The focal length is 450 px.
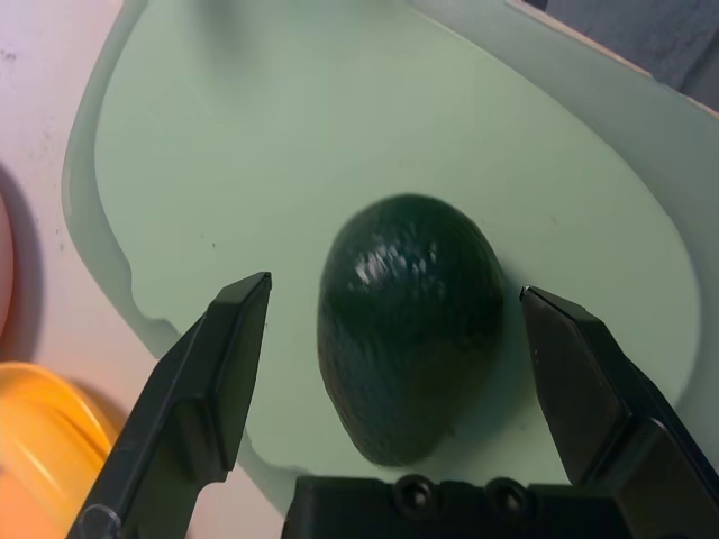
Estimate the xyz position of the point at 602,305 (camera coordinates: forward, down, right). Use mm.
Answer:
(145, 11, 80)

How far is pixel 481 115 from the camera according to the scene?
0.166m

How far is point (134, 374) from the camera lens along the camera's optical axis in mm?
248

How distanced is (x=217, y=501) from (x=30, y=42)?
0.319 meters

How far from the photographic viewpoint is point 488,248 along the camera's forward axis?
12.2 cm

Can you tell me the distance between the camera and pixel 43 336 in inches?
11.25

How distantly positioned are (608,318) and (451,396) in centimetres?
6.2

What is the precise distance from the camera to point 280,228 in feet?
0.671

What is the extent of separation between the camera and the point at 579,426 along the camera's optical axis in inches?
3.63

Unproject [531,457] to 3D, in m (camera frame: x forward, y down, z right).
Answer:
(0.154, 0.065, 0.060)

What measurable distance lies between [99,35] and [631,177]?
30.4 centimetres

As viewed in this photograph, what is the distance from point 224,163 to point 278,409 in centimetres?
12.3

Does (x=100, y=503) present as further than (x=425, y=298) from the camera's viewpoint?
No

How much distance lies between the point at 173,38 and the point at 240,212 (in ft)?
0.371

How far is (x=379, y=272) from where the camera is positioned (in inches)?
4.42

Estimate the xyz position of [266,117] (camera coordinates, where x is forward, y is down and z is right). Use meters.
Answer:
(0.211, -0.074, -0.044)

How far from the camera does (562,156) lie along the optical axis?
153 millimetres

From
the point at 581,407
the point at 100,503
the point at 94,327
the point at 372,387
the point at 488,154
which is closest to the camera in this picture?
the point at 100,503

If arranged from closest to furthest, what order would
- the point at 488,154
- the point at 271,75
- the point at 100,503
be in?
the point at 100,503, the point at 488,154, the point at 271,75

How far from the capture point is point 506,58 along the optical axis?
16.4 centimetres

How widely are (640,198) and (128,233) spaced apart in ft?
0.814

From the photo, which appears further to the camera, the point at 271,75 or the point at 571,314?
the point at 271,75
